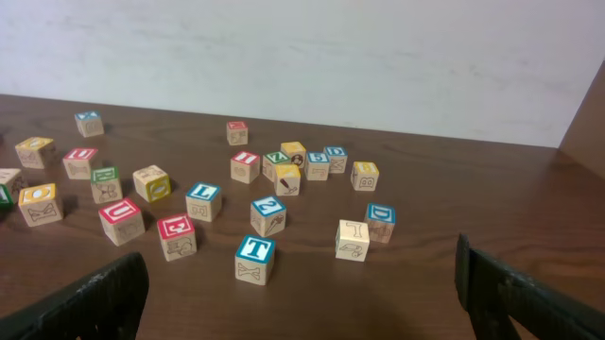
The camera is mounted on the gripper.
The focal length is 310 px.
The red-lettered block at (177, 235) is how far from the camera?
[A] 0.46 meters
[B] 0.29 meters
-> B
Tell me which of the spot at (40, 268) and the spot at (364, 27) sits nearer to the lens.
[A] the spot at (364, 27)
[B] the spot at (40, 268)
-> B
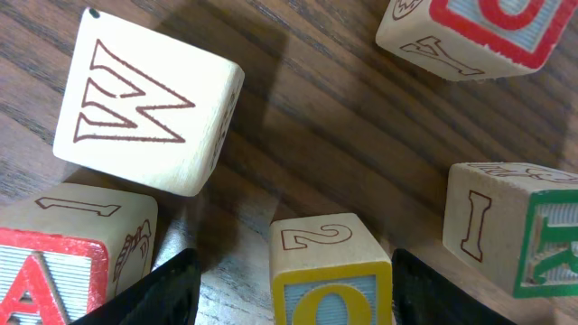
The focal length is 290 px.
The spot at (400, 121) is how far from the camera?
[A] 0.03 meters
[B] 0.09 meters
[C] 0.01 meters
[D] 0.05 meters
-> B
Tell me which of the spot at (109, 274) and the spot at (355, 114) sits nearer to the lens.
[A] the spot at (109, 274)
[B] the spot at (355, 114)
-> A
